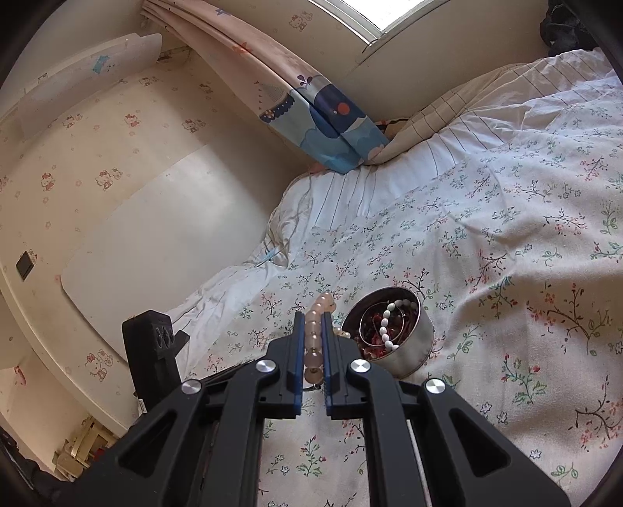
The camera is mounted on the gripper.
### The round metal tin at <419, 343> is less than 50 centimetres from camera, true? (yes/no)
yes

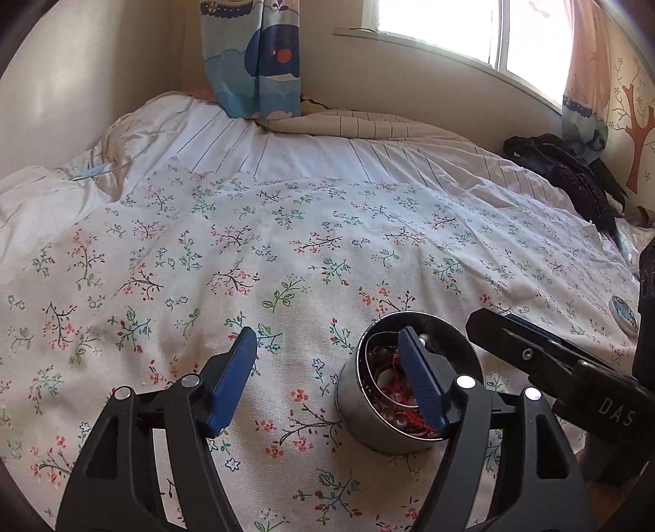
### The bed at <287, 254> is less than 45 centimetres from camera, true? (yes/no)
yes

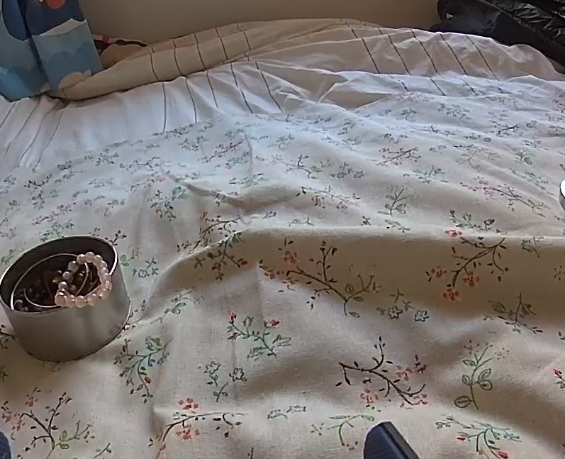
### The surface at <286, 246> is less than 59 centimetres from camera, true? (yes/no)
yes

